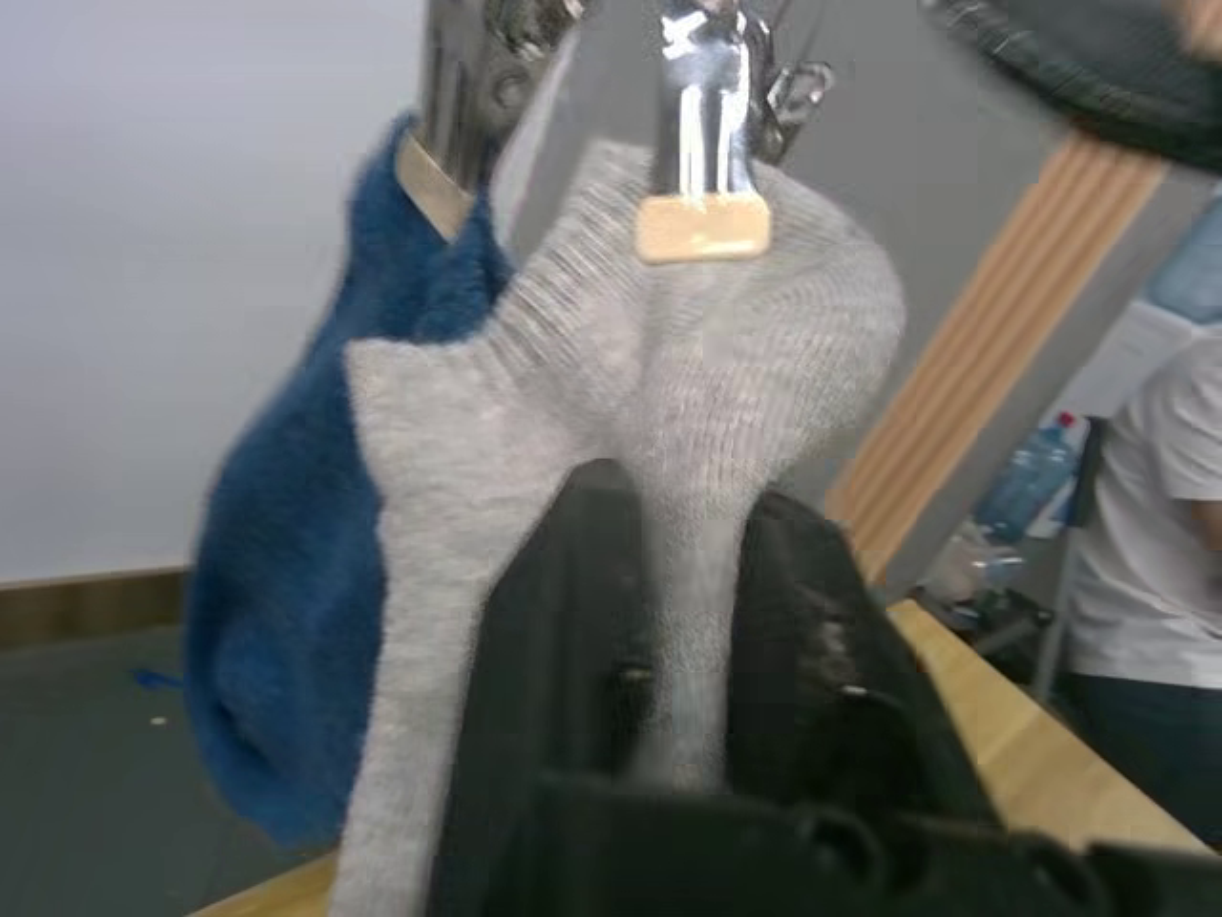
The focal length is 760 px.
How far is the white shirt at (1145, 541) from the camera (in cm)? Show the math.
True size ≈ 37.4 cm
Edge pixels: (1145, 383), (1145, 679)
Size in pixels = 679 − 383 = 296 px
Depth = focal length × true size / size in pixels = 760 × 37.4 / 296 = 96.0 cm
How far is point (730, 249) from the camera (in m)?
0.111
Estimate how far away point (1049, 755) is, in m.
0.418
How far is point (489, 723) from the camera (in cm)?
6.3
